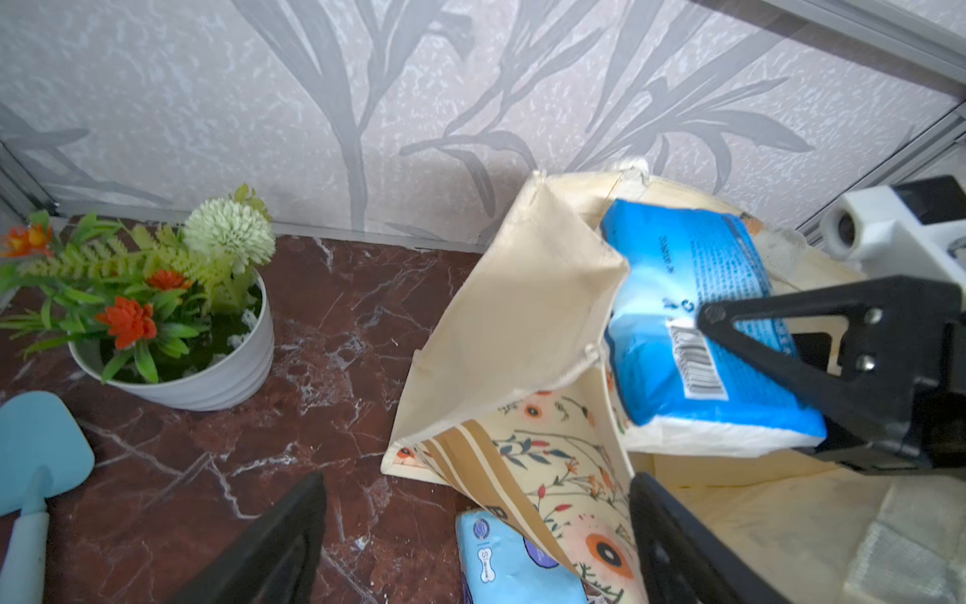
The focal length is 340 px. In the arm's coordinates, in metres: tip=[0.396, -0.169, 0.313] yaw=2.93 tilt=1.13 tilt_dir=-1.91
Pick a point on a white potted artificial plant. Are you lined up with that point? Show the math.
White potted artificial plant: at (172, 335)
Spot straight below the gripper: (399, 547)
Error right in the picture ≈ -0.184 m
Error up in the picture ≈ 0.108 m
Picture right, in the arm's axes = (cos(yaw), sin(yaw)) = (cos(2.93), sin(2.93)) = (-0.978, 0.210)
Picture up, in the arm's axes = (-sin(yaw), cos(yaw)) = (-0.210, -0.978)
Move = error right · picture right + error up · picture up = -0.184 · (-0.978, 0.210) + 0.108 · (-0.210, -0.978) = (0.157, -0.144) m
New position = tip + move = (0.396, -0.169) + (0.157, -0.144) = (0.553, -0.313) m
Distance to move = √(0.157² + (-0.144)²) = 0.213 m
Lined up (within 0.02 m)? 0.213 ≥ 0.02, so no
